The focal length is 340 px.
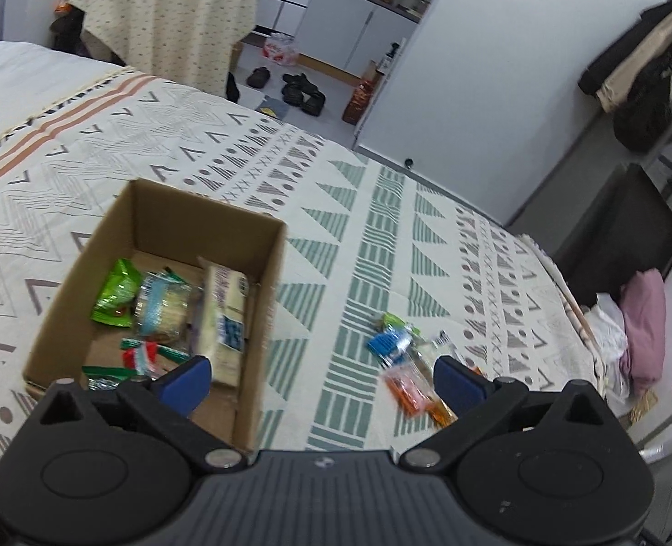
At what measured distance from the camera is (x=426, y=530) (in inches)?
1.60

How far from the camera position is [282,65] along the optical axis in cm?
207.7

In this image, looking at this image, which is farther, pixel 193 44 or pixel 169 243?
pixel 193 44

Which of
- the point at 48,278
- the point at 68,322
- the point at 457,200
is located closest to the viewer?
the point at 68,322

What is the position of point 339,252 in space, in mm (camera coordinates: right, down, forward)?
(5, -26, 444)

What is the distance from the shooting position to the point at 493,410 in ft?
0.249

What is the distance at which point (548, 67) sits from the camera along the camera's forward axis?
105.0 centimetres

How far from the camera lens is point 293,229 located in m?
0.434

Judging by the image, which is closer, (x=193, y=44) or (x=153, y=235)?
(x=153, y=235)

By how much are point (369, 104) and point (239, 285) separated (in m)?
1.570

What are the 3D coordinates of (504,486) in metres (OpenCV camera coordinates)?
(0.031, 0.038, 0.047)

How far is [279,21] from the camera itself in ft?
7.924

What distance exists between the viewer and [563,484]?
0.044m

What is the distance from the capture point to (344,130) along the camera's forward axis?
1726 mm

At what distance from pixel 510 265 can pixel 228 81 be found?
4.714ft

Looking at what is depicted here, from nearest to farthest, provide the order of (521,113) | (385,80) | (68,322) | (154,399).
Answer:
(154,399) → (68,322) → (521,113) → (385,80)

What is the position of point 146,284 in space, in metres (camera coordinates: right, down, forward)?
(-0.163, 0.010, 0.261)

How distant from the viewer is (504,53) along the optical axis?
42.53 inches

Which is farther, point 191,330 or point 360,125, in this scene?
point 360,125

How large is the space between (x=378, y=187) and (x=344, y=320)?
309mm

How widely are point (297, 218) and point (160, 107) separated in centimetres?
36.4

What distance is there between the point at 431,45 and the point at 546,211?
2.962 ft

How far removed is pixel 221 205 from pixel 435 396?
0.930 feet
